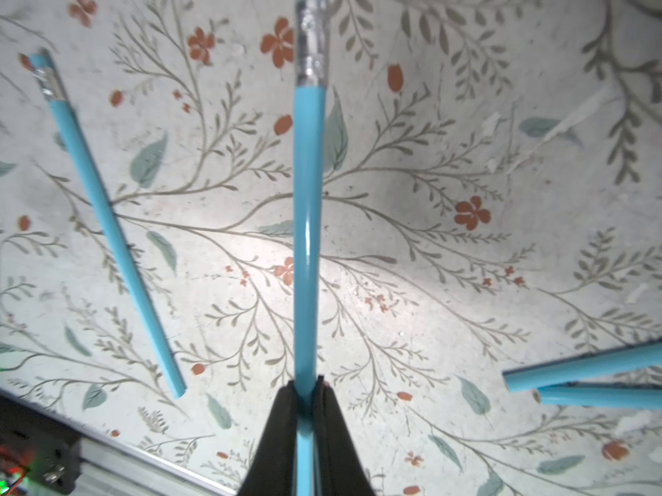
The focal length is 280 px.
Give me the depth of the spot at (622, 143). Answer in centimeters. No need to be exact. 11
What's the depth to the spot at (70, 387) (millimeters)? 192
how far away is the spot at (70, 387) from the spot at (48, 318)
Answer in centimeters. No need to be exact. 6
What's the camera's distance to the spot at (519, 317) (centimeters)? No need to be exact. 14
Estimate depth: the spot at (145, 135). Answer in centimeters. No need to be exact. 13
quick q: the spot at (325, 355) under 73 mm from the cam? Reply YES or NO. NO
